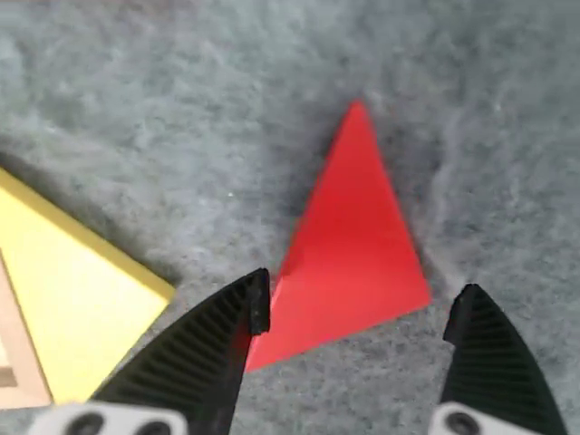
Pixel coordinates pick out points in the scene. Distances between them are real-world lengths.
How far from pixel (188,113) is pixel (431,184)?
approx. 78 millimetres
Is pixel (188,113) in excess of 66 millimetres from the lens?
yes
How far is pixel (101,360) away from pixel (538,90)?
approx. 165 millimetres
Which object has the greater depth, pixel (419,407) or pixel (431,184)?
pixel (419,407)
Pixel (402,326) is how far from the camera?
approx. 147 millimetres
Which of pixel (538,90) and pixel (101,360) is at the greater distance from the camera?
pixel (101,360)
